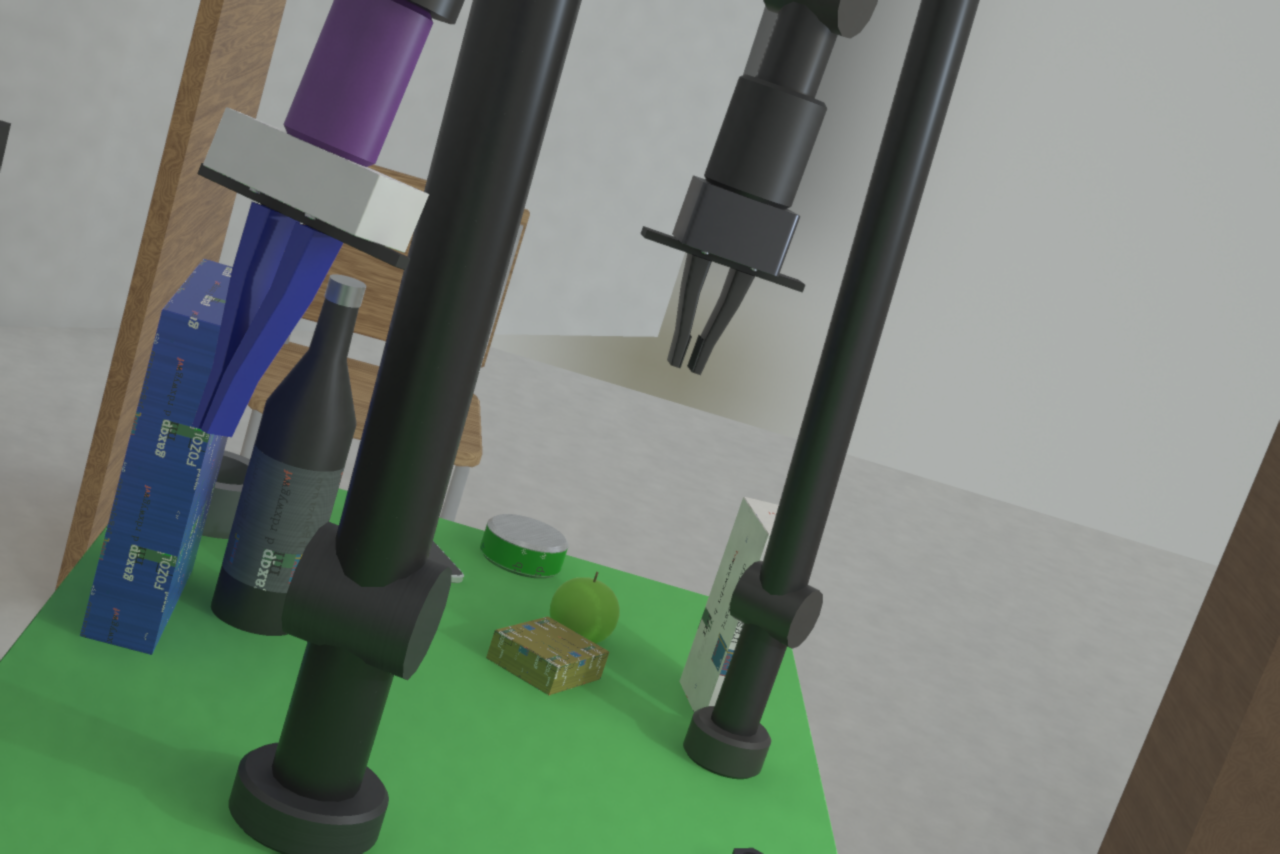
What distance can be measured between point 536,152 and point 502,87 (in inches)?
2.02

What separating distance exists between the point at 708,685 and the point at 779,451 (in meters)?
4.37

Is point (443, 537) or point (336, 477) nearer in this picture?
point (336, 477)

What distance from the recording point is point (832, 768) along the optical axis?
12.639 feet

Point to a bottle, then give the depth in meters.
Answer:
[292,471], 1.555 meters

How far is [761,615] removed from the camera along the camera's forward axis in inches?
62.30

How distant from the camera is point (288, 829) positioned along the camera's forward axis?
1.28m

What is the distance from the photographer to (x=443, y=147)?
45.57 inches

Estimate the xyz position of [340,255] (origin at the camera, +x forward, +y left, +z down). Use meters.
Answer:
(3.786, 0.588, -0.337)

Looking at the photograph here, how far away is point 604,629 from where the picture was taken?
1.77 metres

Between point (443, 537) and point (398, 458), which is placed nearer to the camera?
point (398, 458)

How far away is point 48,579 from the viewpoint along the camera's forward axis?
3.56 metres

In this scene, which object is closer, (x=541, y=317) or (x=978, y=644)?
(x=978, y=644)

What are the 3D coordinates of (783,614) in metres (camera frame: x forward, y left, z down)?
(1.571, -0.117, 0.153)

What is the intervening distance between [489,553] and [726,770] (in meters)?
0.41

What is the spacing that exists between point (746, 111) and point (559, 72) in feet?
0.49

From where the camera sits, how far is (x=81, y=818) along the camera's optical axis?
125.1cm

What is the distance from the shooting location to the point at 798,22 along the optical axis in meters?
1.24
